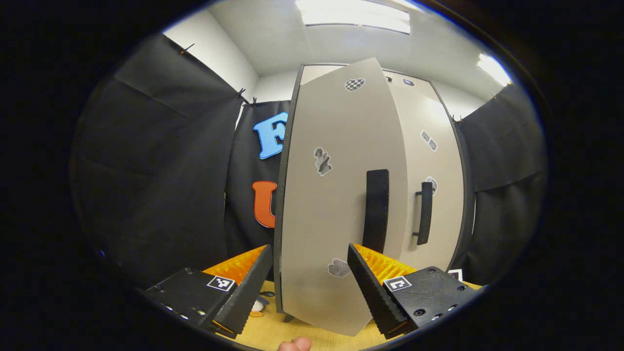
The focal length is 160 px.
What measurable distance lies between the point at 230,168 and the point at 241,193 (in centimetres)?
14.2

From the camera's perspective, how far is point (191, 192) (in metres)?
0.479

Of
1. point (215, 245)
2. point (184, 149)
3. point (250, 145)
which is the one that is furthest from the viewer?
point (250, 145)

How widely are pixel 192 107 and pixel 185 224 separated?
1.774ft

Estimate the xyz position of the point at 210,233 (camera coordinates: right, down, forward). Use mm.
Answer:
(-428, 270, 525)

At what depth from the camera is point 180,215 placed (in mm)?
424

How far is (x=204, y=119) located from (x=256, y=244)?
69.3 centimetres

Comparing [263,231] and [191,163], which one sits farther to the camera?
[263,231]

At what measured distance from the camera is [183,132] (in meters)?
0.433

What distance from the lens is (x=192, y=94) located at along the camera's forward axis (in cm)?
43.1

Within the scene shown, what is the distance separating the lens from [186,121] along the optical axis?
1.432ft

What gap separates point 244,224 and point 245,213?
0.063m

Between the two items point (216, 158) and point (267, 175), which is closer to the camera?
point (216, 158)

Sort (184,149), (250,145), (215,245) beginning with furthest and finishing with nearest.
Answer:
(250,145), (215,245), (184,149)

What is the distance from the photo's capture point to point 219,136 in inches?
23.72

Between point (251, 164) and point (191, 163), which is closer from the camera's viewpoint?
point (191, 163)

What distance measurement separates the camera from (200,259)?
445 millimetres

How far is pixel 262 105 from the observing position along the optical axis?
76.6 cm

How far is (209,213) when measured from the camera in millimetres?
537

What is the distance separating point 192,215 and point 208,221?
0.268 ft

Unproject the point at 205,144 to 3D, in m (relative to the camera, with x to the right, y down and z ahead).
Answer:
(-0.445, -0.159, 0.537)

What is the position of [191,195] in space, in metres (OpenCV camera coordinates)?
(-0.471, 0.081, 0.479)

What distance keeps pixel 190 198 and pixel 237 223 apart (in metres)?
0.252
